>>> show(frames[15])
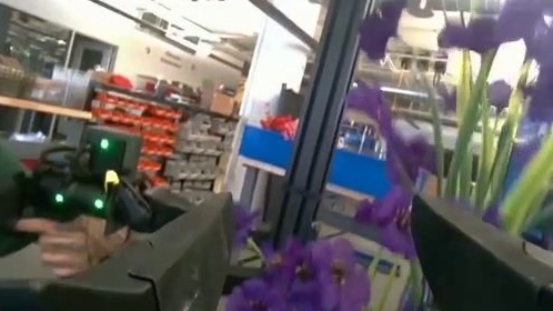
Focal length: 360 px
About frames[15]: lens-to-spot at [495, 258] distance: 0.07 meters
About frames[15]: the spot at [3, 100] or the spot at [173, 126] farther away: the spot at [173, 126]
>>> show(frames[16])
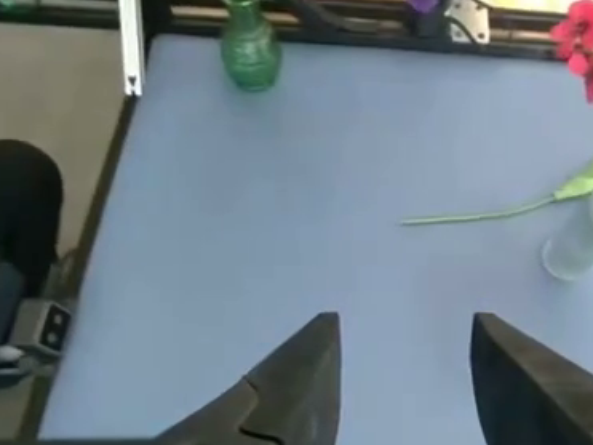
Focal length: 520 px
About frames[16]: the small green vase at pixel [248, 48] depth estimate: 0.62 meters
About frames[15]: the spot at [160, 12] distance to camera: 4.87 meters
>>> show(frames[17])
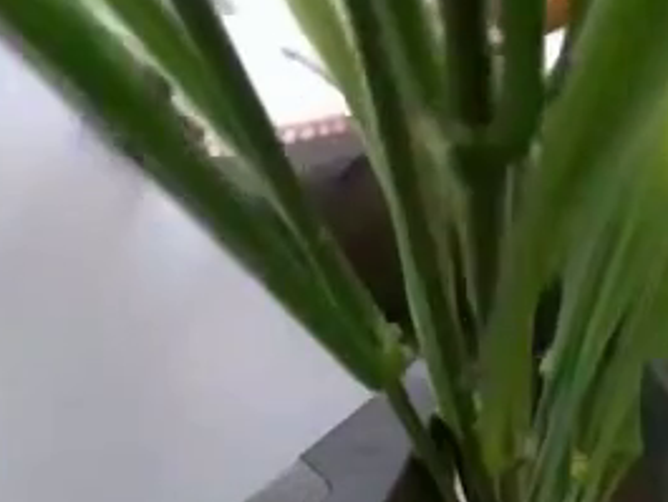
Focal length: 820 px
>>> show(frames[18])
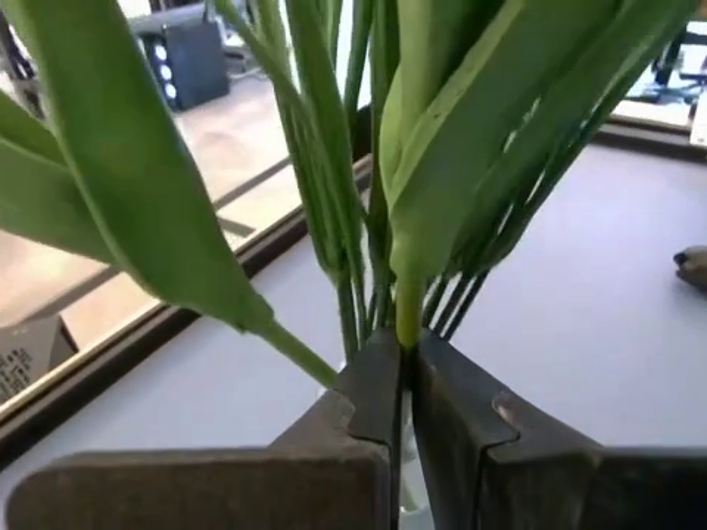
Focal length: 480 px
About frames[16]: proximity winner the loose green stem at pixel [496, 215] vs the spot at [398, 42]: the loose green stem at pixel [496, 215]
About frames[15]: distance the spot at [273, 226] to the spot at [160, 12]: 5.17 meters
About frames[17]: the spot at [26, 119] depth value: 0.47 meters
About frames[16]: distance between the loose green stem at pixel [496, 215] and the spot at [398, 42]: 0.28 meters
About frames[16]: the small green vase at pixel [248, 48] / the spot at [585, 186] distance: 0.42 meters
